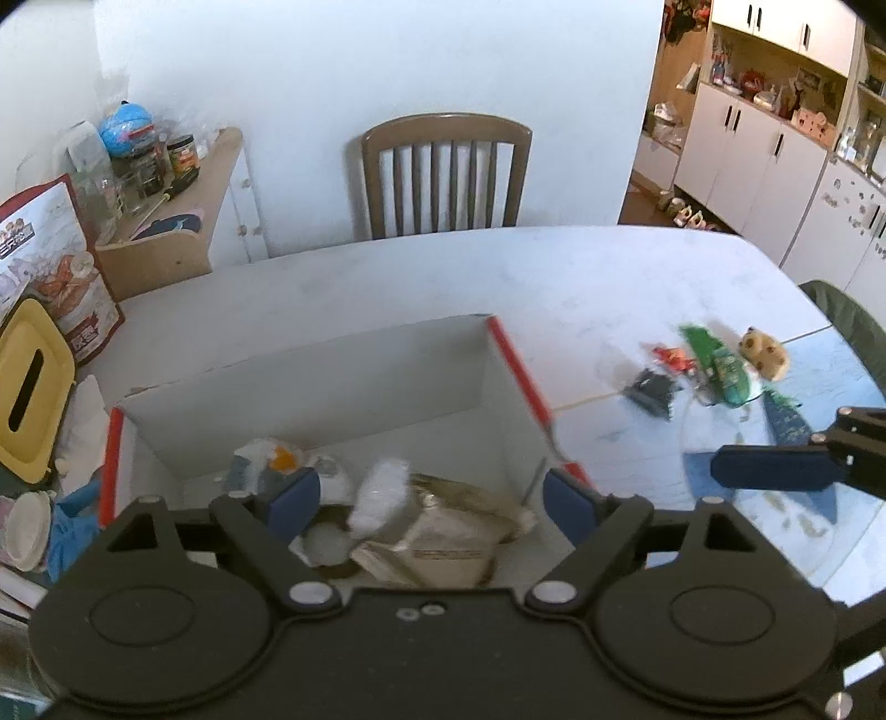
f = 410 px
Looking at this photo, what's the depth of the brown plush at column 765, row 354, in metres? 0.375 metres.
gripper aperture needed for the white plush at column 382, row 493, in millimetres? About 33 millimetres across.
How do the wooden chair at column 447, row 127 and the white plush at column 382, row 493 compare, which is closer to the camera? The nearer one is the white plush.
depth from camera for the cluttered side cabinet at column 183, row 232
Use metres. Around 0.447 metres.
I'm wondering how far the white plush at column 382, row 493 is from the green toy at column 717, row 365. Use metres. It comes to 0.370 metres.
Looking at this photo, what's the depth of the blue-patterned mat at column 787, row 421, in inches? Its depth is about 13.9 inches.
